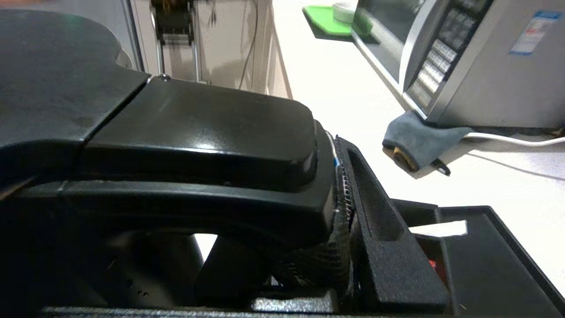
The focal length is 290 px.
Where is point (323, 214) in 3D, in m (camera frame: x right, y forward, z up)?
(0.008, 0.062, -0.011)

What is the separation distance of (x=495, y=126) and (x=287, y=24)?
62.9 cm

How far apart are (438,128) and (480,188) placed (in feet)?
0.451

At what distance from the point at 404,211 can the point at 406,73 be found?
0.357 m

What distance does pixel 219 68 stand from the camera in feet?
5.216

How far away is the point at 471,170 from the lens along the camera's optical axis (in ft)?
1.643

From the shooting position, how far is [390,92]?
66.0 cm

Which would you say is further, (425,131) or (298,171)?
(425,131)

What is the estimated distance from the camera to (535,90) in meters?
0.524

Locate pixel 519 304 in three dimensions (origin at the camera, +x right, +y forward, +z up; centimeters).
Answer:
(27.6, 33.3, -16.7)

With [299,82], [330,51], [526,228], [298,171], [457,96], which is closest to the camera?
[298,171]

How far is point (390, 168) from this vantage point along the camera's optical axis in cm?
47.0

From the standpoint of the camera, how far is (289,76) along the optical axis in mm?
663

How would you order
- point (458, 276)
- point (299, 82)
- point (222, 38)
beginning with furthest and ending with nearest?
point (222, 38), point (299, 82), point (458, 276)

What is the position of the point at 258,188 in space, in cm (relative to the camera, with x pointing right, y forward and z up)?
(-0.6, 6.2, -0.6)

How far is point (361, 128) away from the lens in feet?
1.775

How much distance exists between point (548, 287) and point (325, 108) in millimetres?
423

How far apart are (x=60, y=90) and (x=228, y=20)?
1.541 meters

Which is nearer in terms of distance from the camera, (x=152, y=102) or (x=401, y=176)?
(x=152, y=102)

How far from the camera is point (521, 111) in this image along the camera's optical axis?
560 millimetres

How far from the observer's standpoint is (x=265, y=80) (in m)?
1.422

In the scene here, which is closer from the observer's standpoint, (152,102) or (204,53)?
(152,102)

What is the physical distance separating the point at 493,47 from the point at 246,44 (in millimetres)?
1281
